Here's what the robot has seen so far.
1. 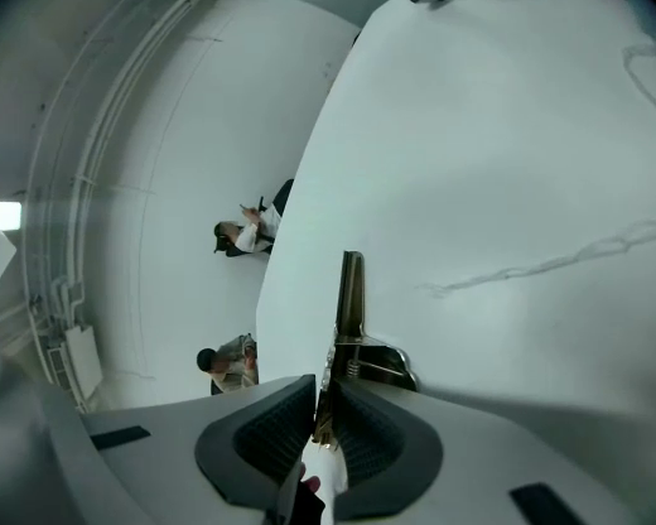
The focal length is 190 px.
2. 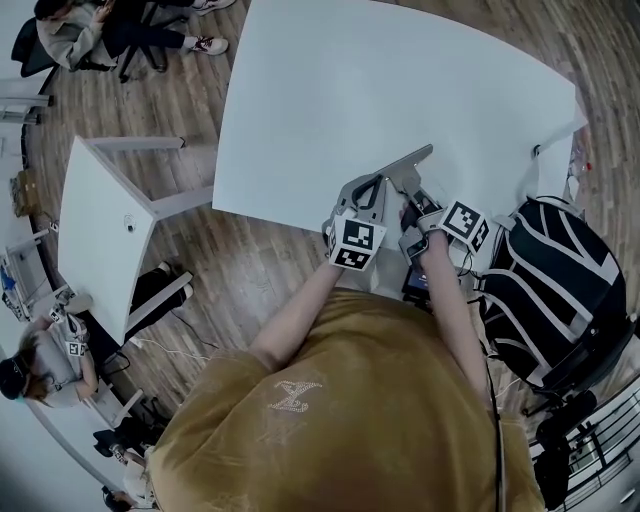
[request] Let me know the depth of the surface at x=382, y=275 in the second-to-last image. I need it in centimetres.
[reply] 13.0
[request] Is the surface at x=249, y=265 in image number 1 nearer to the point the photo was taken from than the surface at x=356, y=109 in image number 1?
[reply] no
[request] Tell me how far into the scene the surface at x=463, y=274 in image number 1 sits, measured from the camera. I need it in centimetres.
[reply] 8.0
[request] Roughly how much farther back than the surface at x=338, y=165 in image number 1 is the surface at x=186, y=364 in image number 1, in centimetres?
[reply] 175.9
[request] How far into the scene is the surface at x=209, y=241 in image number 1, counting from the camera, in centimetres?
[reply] 203.5
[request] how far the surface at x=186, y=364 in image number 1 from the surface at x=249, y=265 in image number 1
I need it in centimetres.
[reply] 163.0
